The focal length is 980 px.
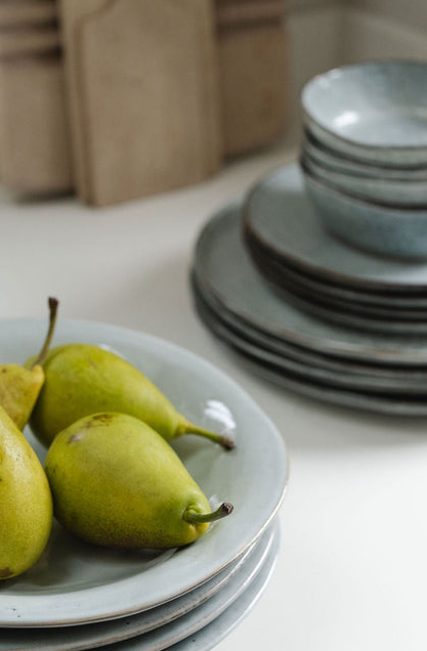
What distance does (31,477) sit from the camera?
0.43 m

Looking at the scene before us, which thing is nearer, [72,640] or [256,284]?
[72,640]

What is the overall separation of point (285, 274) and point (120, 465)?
30 cm

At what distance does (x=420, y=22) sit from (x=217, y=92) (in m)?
0.25

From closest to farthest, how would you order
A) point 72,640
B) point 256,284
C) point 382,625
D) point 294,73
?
point 72,640, point 382,625, point 256,284, point 294,73

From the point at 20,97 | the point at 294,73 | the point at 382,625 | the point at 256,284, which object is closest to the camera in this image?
the point at 382,625

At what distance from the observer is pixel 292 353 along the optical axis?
66cm

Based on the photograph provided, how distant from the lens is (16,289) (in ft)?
2.63

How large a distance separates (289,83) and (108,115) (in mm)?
295

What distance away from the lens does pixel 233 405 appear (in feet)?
1.72

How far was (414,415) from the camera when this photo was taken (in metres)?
0.65

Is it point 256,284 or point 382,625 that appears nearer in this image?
point 382,625

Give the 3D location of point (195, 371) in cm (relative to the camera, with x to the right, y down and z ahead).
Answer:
(-1, 3, 55)

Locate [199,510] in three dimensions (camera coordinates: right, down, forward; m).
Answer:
(-0.01, 0.08, 0.43)

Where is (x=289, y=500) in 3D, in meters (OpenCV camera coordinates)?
(0.05, 0.10, 0.58)

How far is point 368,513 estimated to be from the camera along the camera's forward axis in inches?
22.7

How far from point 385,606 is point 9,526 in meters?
0.21

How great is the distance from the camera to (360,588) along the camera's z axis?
522 mm

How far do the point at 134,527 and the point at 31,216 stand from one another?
539 millimetres

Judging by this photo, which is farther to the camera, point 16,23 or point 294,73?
point 294,73

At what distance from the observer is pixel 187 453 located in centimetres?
52

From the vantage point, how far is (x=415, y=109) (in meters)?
0.82

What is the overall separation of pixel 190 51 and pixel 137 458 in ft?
1.88
